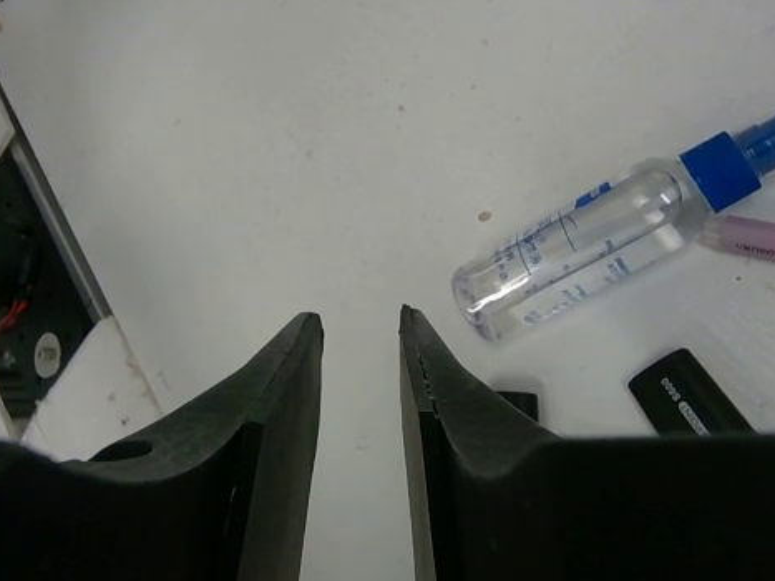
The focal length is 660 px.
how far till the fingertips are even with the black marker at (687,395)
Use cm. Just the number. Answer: 1.4
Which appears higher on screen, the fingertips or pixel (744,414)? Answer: the fingertips
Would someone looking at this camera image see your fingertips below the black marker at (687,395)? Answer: no
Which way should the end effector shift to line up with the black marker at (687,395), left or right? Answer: right
